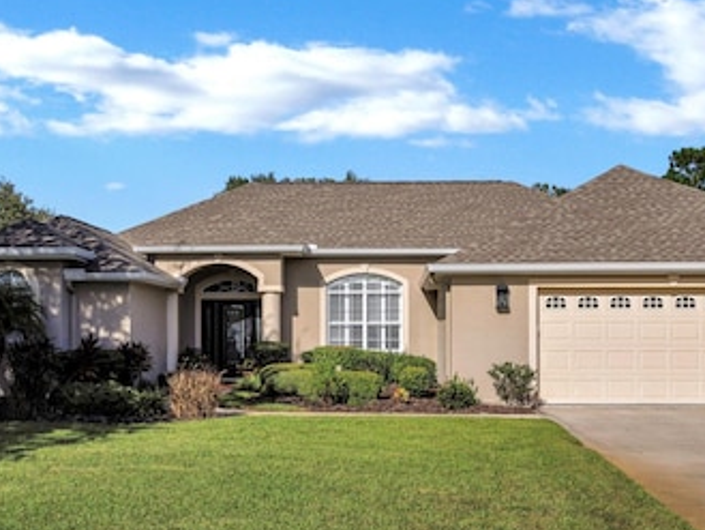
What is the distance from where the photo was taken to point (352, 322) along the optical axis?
73.2 feet

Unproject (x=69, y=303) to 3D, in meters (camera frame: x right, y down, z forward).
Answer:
(-5.79, 0.81, 19.14)

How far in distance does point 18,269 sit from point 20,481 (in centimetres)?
1013

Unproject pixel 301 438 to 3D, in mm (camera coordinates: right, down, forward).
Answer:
(-719, 2435, 12896)

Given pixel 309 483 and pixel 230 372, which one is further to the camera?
pixel 230 372

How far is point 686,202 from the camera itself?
20760 millimetres

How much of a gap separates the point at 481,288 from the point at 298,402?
168 inches

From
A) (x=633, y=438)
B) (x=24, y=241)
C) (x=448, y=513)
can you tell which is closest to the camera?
(x=448, y=513)

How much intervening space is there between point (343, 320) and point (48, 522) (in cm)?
1482

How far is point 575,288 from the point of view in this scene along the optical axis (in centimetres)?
1842

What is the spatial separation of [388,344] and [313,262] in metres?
2.67

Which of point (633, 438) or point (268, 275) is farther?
point (268, 275)

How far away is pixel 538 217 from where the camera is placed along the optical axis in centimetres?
2031

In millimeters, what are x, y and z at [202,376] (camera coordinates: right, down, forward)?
(-2602, 1943, 16090)

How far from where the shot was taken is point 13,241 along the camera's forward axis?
19270 millimetres

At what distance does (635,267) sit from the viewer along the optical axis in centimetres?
1801

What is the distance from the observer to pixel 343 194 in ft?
84.3

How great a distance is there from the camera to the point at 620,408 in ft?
57.6

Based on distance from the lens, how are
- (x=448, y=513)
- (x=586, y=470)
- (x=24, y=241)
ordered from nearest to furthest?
(x=448, y=513) → (x=586, y=470) → (x=24, y=241)

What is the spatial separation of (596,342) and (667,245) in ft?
7.94

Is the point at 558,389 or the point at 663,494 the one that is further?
the point at 558,389

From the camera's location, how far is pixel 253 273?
22.1 m

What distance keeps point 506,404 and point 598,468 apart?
7.43 m
